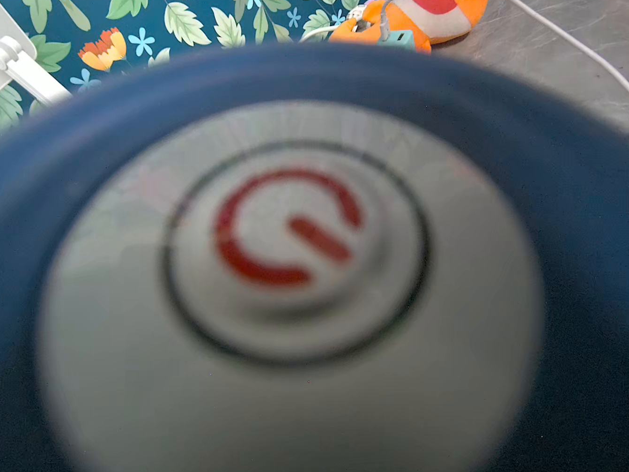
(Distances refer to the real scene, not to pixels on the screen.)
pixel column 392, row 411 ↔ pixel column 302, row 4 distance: 607 mm
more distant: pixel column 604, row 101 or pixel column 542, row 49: pixel column 542, row 49
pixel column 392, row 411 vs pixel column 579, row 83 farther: pixel column 579, row 83
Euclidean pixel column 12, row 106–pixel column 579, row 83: 660 mm
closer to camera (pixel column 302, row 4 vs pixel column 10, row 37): pixel column 10, row 37
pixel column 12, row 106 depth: 390 mm
